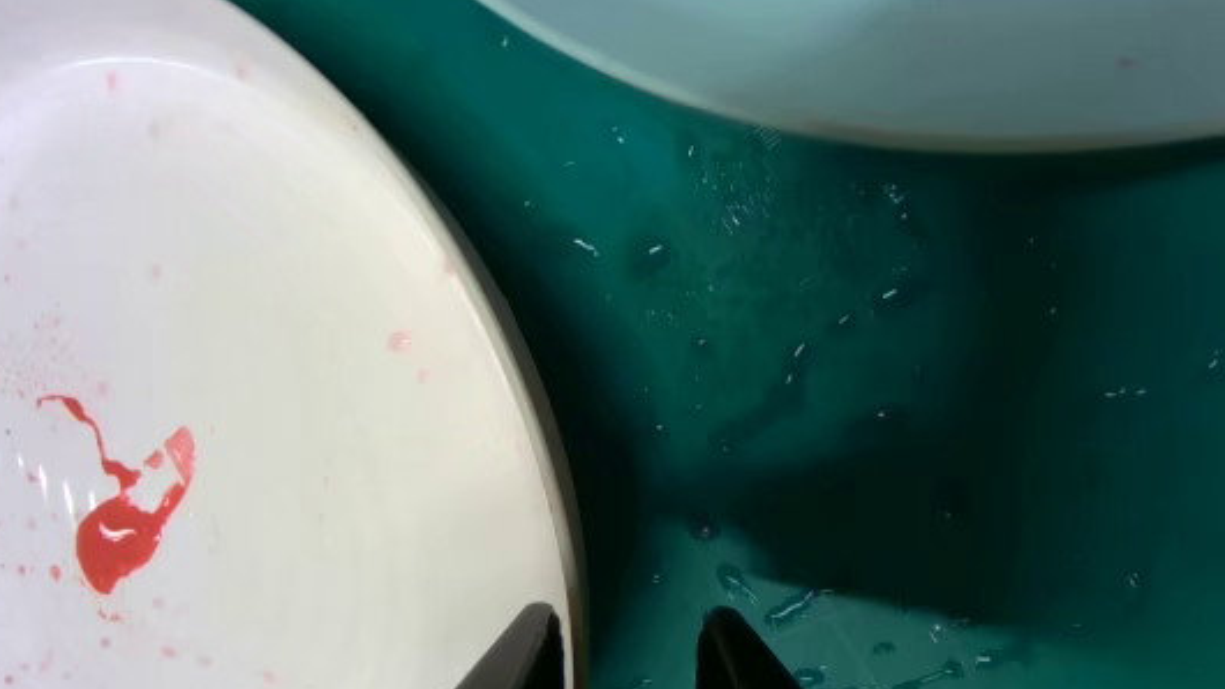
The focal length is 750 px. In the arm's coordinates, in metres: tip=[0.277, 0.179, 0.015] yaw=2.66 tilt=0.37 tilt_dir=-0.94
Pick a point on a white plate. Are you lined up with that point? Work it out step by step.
White plate: at (179, 260)
Going straight down, the gripper lands at: (668, 571)
Offset right in the picture ≈ -0.087 m
Offset up in the picture ≈ 0.044 m
Picture right, in the arm's axes = (cos(yaw), sin(yaw)) = (cos(2.66), sin(2.66)) = (-0.886, 0.463)
Picture up, in the arm's axes = (-sin(yaw), cos(yaw)) = (-0.463, -0.886)
Move = offset right × picture right + offset up × picture up = -0.087 × (-0.886, 0.463) + 0.044 × (-0.463, -0.886) = (0.057, -0.079) m
New position = tip + move = (0.277, 0.179) + (0.057, -0.079) = (0.334, 0.100) m
Distance to move = √(0.057² + (-0.079)²) = 0.097 m
Lined up (within 0.02 m)? 0.097 ≥ 0.02, so no
